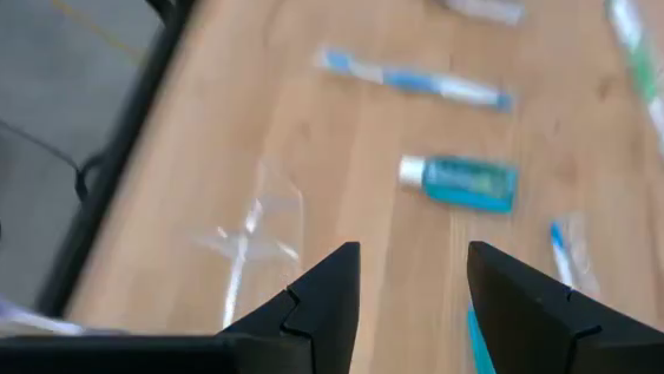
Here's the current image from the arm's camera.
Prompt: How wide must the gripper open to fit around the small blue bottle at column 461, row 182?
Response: 1.5 in

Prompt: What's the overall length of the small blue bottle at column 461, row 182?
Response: 3.5 in

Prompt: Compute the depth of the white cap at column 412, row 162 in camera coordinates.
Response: 12.2 in

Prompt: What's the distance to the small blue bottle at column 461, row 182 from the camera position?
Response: 11.6 in

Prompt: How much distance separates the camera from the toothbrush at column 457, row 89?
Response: 13.4 in

